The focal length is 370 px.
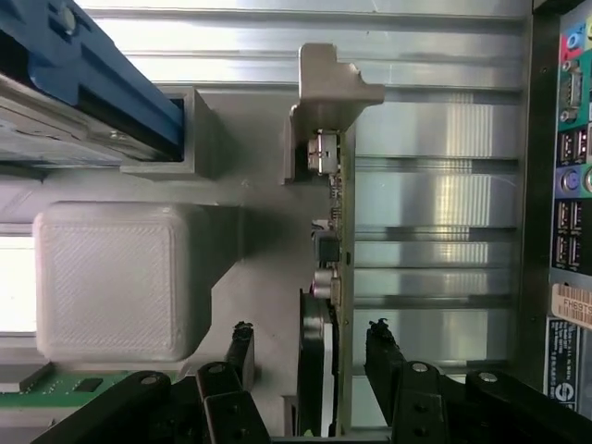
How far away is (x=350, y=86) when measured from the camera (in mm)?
80

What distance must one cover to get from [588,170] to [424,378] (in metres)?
0.14

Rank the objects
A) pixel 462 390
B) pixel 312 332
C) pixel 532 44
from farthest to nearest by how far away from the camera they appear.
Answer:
1. pixel 532 44
2. pixel 312 332
3. pixel 462 390

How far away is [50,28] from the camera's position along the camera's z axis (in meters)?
0.07

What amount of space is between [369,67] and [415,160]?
0.06 meters

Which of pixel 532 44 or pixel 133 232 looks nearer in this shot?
pixel 133 232

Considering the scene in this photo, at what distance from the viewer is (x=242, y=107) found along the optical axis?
7.92 inches

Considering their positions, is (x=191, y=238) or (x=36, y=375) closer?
(x=191, y=238)

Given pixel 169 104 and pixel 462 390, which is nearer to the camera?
pixel 462 390

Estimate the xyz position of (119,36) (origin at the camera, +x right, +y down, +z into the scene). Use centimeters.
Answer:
(-9.8, -10.6, 20.2)

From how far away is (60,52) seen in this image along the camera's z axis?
0.244 feet

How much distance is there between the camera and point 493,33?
20.5cm

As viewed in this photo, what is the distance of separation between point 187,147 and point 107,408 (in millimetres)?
110

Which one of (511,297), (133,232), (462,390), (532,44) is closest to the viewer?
(133,232)

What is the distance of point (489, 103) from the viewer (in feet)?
0.68

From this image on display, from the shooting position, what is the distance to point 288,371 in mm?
209

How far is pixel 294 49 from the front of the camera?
8.03 inches

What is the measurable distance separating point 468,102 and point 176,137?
0.533ft

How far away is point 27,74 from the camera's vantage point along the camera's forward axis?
0.07 m

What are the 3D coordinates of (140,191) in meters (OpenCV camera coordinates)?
(-0.085, -0.019, 0.199)

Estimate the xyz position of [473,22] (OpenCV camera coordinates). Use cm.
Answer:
(10.1, -11.6, 20.4)

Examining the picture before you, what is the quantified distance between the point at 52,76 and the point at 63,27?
0.01m

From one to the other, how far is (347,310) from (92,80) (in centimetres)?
10.2
